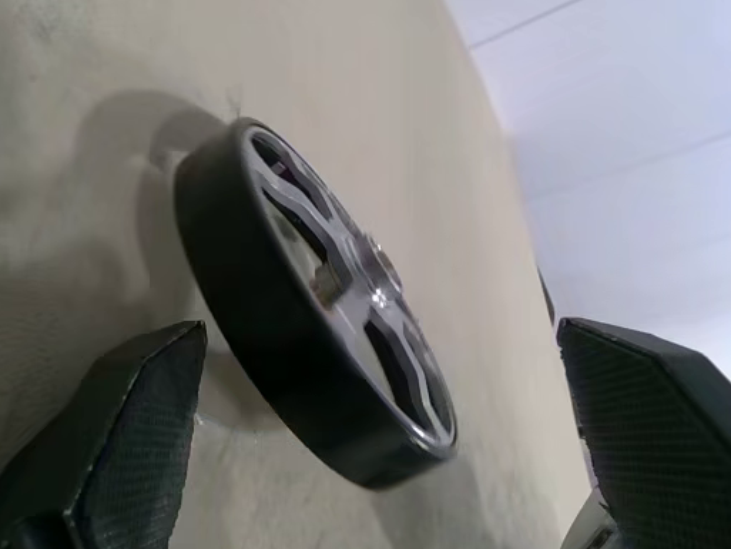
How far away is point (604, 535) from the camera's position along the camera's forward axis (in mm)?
181

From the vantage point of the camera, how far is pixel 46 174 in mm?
90

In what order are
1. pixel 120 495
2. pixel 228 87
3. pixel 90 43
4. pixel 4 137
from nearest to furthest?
pixel 120 495
pixel 4 137
pixel 90 43
pixel 228 87

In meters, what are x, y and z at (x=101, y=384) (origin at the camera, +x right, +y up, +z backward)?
(-0.035, -0.015, -0.073)

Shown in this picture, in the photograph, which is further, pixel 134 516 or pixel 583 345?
pixel 583 345

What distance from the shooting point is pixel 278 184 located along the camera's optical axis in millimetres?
120

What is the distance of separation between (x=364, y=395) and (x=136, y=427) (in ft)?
0.119

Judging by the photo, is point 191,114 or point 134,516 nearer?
point 134,516

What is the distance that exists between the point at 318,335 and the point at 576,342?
4.5cm

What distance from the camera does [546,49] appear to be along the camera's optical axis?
72.7 cm

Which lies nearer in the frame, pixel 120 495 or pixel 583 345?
pixel 120 495

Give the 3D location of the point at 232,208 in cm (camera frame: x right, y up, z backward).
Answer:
(-2.2, 1.1, -9.3)

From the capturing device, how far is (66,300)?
8.7cm

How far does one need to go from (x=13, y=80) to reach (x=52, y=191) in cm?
2.0

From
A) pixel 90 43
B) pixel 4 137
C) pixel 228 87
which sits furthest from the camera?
pixel 228 87

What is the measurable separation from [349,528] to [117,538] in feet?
0.308

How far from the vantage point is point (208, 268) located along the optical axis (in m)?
0.093

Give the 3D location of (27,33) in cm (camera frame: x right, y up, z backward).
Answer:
(-6.0, 4.3, -9.6)

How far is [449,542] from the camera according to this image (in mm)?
206

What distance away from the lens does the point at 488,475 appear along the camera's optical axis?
270 mm

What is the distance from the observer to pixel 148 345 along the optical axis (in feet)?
0.275

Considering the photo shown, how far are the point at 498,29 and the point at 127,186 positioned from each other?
69.2 cm

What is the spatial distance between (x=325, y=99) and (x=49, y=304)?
153 mm
